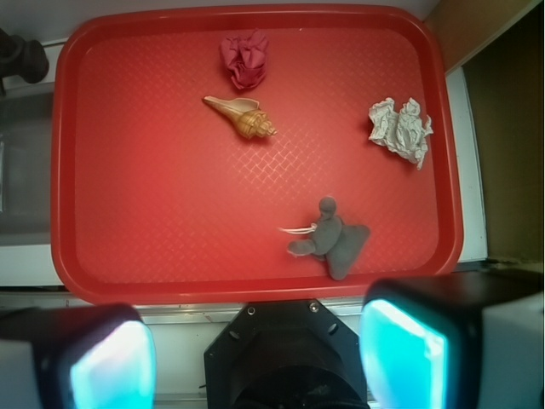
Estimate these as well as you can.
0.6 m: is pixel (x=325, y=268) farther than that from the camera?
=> no
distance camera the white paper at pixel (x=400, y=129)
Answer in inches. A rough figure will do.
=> 11 in
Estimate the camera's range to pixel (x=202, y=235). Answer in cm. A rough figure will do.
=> 29 cm
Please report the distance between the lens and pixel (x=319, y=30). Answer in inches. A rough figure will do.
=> 12 in
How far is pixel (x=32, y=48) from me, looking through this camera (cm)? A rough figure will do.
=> 29 cm
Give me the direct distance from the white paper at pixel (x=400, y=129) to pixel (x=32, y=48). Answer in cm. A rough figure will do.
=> 41 cm
